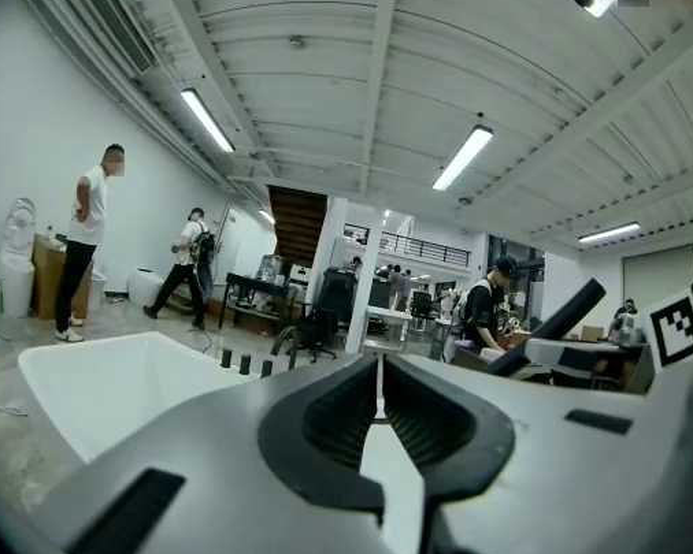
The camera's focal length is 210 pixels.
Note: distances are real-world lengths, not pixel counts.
(1) Report the point-to-point distance between the spot at (218, 337) and the spot at (330, 151).
Solution: 3.16 m
(2) Quick one: the spot at (486, 130) or the spot at (269, 289), which is farther out from the camera?
Solution: the spot at (269, 289)
(3) What distance separates the spot at (388, 197) from the camera?
Solution: 3.62 m
(4) camera distance: the spot at (218, 337) less than the spot at (445, 270)? (Y/N)
Solution: Y
